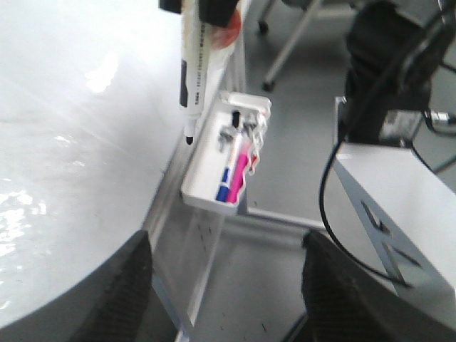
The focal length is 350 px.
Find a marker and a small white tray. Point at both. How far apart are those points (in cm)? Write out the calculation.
Marker: at (195, 30), depth: about 19.2 cm
Small white tray: at (203, 176), depth: about 54.0 cm
Offset across the image: about 10.1 cm
Depth offset = 54.0 - 19.2 = 34.8 cm
Distance = sqrt(offset across the image^2 + depth offset^2) = sqrt(10.1^2 + 34.8^2) = 36.2 cm
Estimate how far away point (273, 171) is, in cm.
142.6
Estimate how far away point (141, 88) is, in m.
0.343
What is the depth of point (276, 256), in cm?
123.0
